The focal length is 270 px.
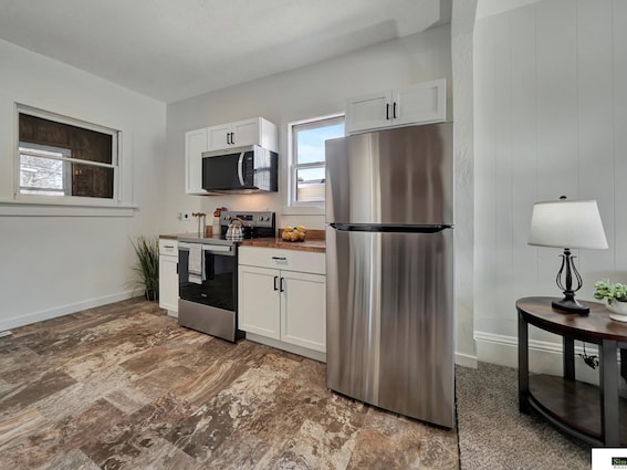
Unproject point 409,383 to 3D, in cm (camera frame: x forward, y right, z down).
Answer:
(151, 54, 83)

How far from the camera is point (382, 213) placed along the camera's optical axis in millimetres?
1549

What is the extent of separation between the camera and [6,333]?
8.76ft

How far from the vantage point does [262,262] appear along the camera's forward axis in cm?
234

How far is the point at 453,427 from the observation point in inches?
57.5

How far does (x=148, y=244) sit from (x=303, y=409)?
332cm

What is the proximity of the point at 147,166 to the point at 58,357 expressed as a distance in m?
2.59

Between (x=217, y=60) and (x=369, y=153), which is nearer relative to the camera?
(x=369, y=153)

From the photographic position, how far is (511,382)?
5.96ft

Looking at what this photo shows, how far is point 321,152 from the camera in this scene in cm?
291

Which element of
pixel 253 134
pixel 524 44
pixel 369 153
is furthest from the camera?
pixel 253 134

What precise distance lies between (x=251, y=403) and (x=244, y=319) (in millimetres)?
842

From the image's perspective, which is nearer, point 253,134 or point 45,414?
point 45,414

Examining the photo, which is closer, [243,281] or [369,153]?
[369,153]

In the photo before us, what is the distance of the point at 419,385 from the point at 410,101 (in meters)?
1.92

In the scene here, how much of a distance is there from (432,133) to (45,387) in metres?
2.89

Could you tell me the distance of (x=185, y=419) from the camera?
1559 millimetres

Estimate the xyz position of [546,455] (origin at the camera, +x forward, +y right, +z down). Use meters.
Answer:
(1.26, 1.10, 1.03)

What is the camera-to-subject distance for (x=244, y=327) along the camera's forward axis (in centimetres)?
246

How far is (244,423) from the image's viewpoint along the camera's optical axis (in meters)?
1.53

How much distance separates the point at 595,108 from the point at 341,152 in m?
1.74

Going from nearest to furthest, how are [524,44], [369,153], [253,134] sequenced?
[369,153], [524,44], [253,134]

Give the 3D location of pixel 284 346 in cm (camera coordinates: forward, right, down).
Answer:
(235, -24, 96)
